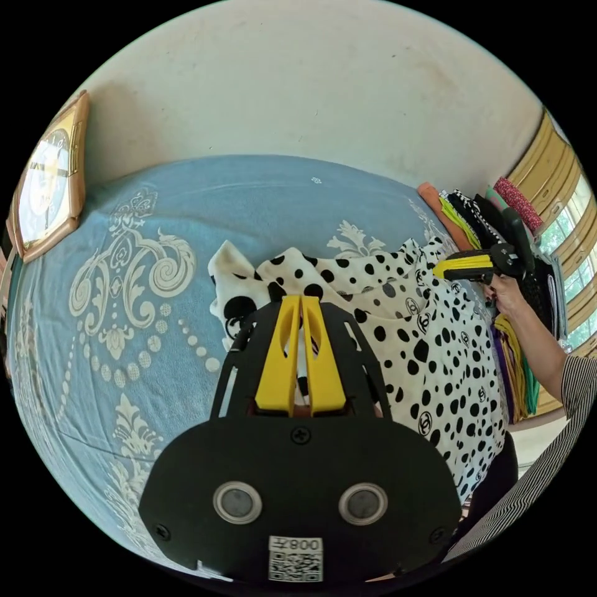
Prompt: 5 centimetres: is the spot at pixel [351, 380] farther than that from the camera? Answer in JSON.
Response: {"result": true}

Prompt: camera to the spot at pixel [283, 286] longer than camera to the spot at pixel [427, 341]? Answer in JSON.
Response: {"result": false}

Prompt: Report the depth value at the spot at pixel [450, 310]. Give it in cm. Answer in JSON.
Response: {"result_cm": 29.0}

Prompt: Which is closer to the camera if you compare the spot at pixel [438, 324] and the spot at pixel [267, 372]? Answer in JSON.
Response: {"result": "spot at pixel [267, 372]"}

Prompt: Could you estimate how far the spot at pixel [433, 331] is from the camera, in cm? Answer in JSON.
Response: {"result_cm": 24.8}

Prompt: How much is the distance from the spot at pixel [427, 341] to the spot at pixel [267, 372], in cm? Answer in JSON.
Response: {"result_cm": 27.6}

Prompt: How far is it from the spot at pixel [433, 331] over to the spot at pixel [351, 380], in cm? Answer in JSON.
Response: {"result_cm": 27.5}

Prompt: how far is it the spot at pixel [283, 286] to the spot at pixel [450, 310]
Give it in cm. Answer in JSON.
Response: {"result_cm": 35.0}

